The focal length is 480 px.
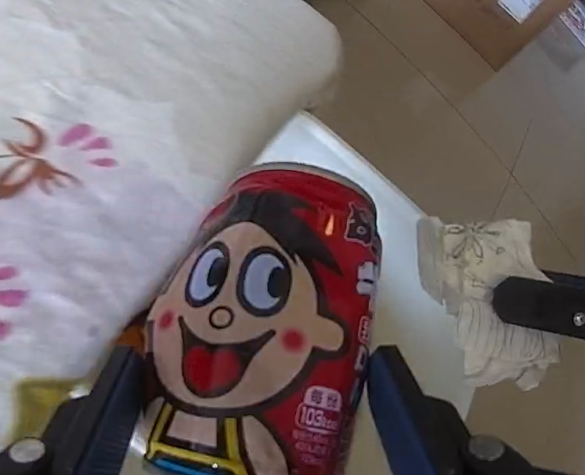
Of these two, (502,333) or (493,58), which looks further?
(493,58)

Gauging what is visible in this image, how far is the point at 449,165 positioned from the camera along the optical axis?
81.8cm

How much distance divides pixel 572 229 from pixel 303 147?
3.061 ft

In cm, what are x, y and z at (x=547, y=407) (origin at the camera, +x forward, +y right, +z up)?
(71.7, 44.8, -29.2)

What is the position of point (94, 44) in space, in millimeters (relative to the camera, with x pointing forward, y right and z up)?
(195, -90, 89)

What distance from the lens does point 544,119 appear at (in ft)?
3.81

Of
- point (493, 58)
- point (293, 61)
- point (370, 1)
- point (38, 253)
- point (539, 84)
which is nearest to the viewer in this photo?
point (38, 253)

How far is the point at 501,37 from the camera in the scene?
3.458 ft

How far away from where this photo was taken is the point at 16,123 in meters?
0.16

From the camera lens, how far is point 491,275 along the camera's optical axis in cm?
18.5

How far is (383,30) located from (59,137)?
0.89 m

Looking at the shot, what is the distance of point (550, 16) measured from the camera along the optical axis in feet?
3.11

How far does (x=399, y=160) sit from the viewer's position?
752mm

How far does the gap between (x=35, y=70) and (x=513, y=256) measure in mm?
214

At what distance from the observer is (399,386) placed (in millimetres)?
100

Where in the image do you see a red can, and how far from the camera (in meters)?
[268, 339], 0.103 meters

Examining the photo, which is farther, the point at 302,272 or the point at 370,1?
the point at 370,1

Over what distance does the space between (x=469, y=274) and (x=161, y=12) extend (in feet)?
0.64
